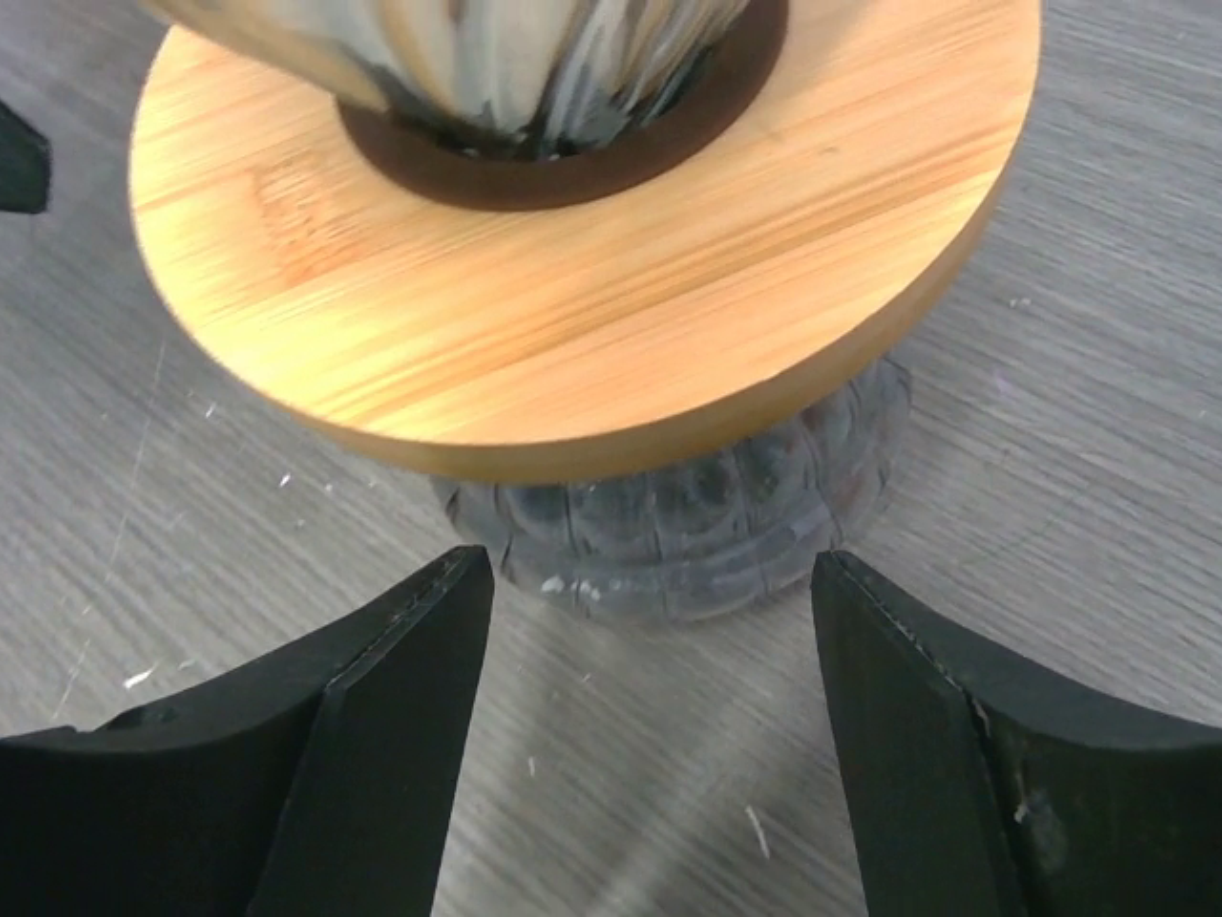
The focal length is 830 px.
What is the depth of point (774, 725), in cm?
17.0
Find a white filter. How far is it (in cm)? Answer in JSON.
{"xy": [527, 77], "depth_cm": 9.0}
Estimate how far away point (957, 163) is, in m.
0.091
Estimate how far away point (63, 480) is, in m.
0.224
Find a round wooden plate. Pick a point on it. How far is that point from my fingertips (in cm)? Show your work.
Where the fingertips would meet: pixel (645, 569), depth: about 14.9 cm
Round wooden plate: pixel (579, 342), depth: about 8.8 cm
Forward = object depth - fingertip depth = 8.8 - 14.9 = -6.1 cm
Right of the fingertips: about -0.6 cm
Down from the fingertips: about -3.1 cm
Straight-line distance = sqrt(forward^2 + right^2 + down^2) = sqrt((-6.1)^2 + (-0.6)^2 + (-3.1)^2) = 6.9 cm
